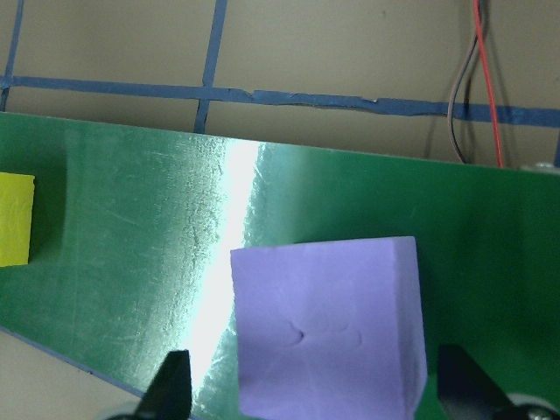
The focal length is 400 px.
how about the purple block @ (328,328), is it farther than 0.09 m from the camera yes
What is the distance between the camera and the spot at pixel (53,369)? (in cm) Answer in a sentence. The z-distance from the camera to the spot at pixel (53,369) is 36.0 cm.
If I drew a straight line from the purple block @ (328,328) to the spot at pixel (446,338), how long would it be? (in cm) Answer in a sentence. The direct distance between the purple block @ (328,328) and the spot at pixel (446,338) works out to 6.3 cm.
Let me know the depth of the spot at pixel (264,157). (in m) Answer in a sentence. In this image, the depth of the spot at pixel (264,157) is roughly 0.202 m.
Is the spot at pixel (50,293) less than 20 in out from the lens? yes
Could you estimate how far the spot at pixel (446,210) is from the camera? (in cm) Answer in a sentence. The spot at pixel (446,210) has a depth from the camera of 16.8 cm.
